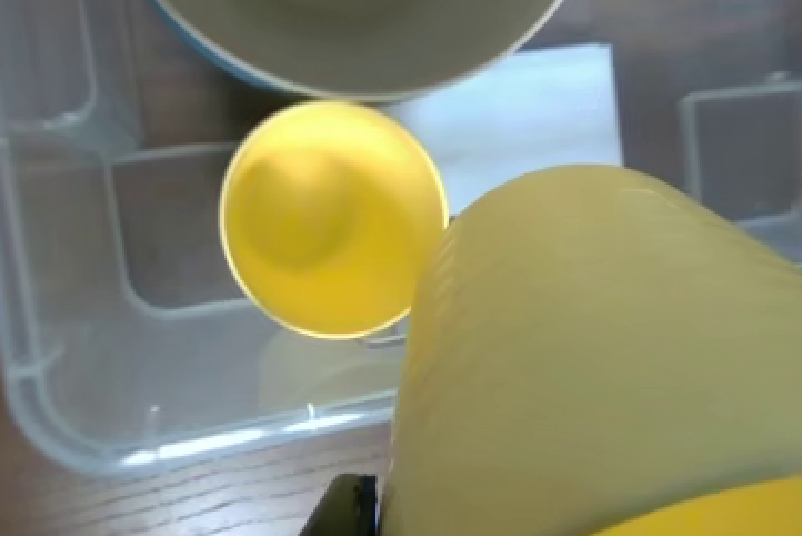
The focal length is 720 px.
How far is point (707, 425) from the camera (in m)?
0.064
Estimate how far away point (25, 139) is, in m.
0.190
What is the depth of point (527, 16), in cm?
24.1
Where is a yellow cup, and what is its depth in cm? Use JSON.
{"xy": [332, 190], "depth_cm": 28.3}
